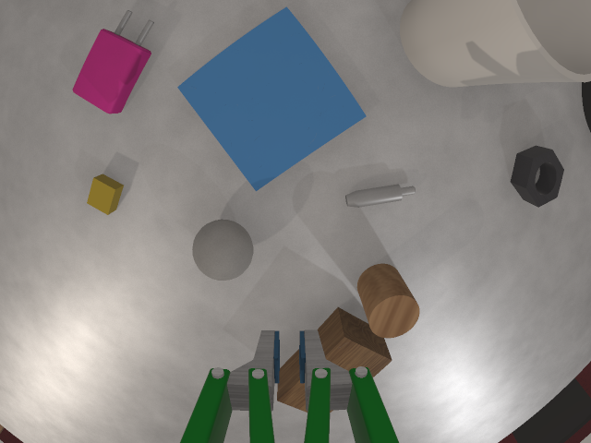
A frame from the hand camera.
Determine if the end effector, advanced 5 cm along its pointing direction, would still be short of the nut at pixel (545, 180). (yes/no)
Yes
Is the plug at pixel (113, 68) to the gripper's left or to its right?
Going by the photo, left.
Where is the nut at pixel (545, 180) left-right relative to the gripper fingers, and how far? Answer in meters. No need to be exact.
0.20 m right, approximately.
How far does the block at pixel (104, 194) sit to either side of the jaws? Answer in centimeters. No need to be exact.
About 13 cm left, I think.
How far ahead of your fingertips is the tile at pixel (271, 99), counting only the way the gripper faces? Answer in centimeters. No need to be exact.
Close to 8 cm.
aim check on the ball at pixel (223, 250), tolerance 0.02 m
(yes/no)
No
